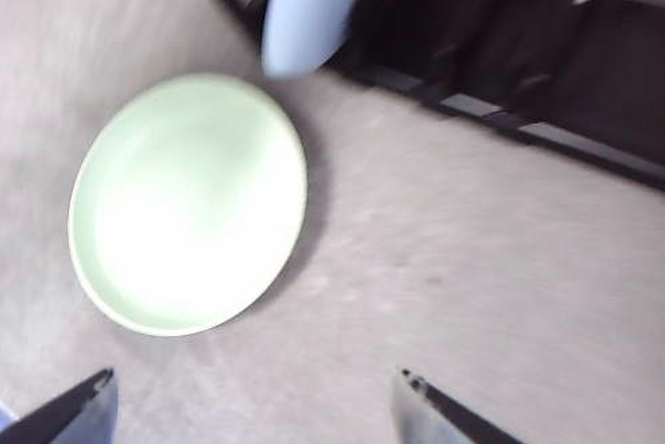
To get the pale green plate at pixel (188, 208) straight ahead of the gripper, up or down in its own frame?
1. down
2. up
1.
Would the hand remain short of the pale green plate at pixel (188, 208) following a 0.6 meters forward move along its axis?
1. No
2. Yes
1.
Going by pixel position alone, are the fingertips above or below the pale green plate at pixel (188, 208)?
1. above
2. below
2.
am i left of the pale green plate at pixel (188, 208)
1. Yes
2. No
2.
